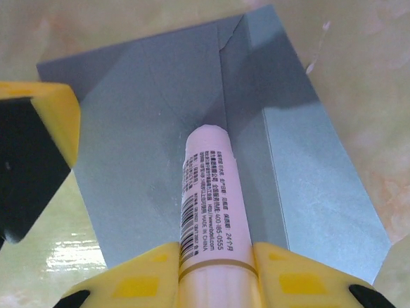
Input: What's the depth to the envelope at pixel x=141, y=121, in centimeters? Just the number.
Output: 14.9
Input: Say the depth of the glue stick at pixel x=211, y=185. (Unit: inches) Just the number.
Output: 3.9
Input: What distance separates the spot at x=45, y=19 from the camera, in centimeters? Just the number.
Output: 13.7
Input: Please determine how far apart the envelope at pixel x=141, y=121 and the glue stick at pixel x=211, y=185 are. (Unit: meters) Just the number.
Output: 0.067
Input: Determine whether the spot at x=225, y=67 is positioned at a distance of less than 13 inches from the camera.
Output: Yes
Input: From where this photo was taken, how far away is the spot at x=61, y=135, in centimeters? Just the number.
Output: 11.7
